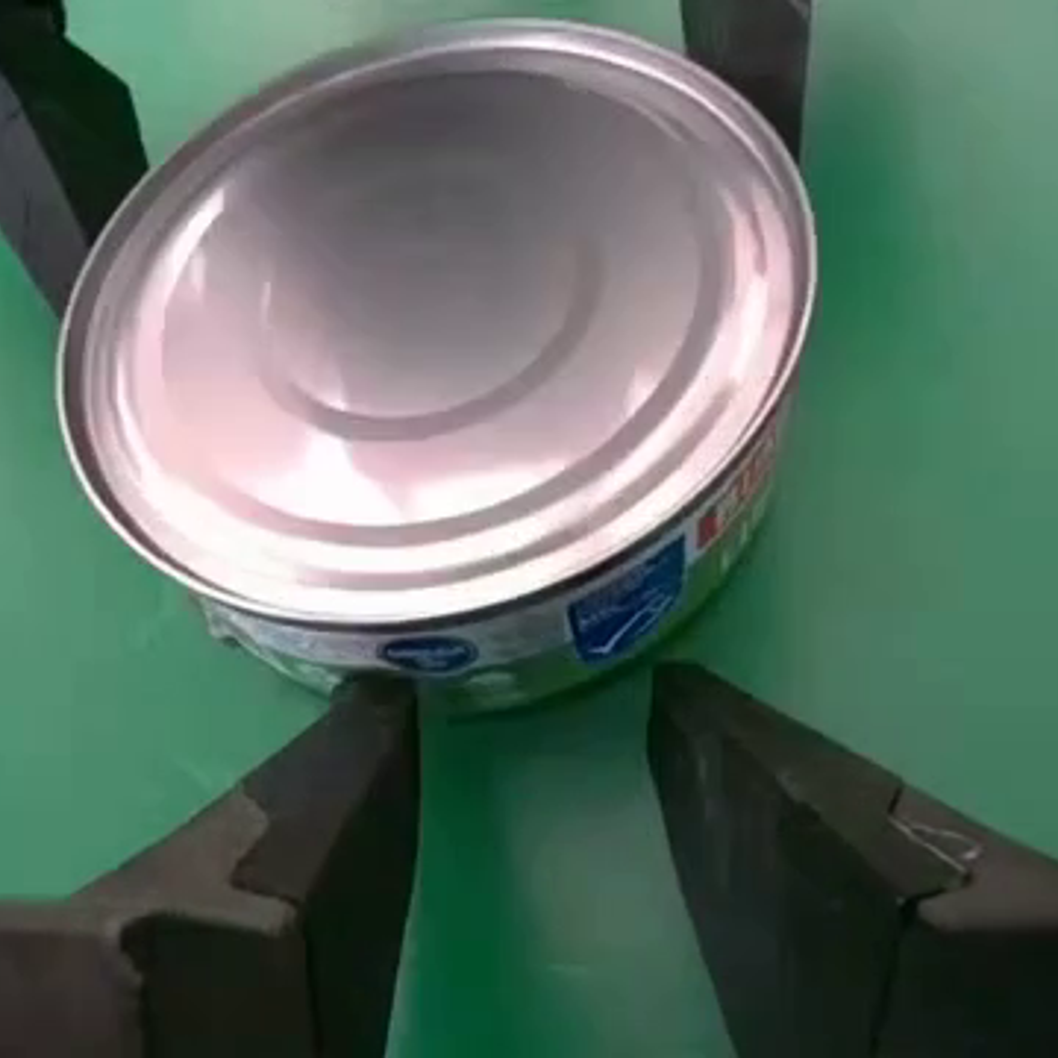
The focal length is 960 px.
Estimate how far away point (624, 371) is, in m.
0.09
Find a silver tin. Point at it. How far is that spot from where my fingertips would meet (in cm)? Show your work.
Where the fingertips would meet: pixel (543, 705), depth ≈ 11.0 cm
Silver tin: pixel (442, 307), depth ≈ 9.4 cm
Forward = object depth - fingertip depth = 9.4 - 11.0 = -1.6 cm
Right of the fingertips ≈ -1.1 cm
Down from the fingertips ≈ -4.2 cm
Total distance = √(forward² + right² + down²) = √((-1.6)² + (-1.1)² + (-4.2)²) = 4.6 cm
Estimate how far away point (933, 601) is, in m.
0.11
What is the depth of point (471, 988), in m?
0.10
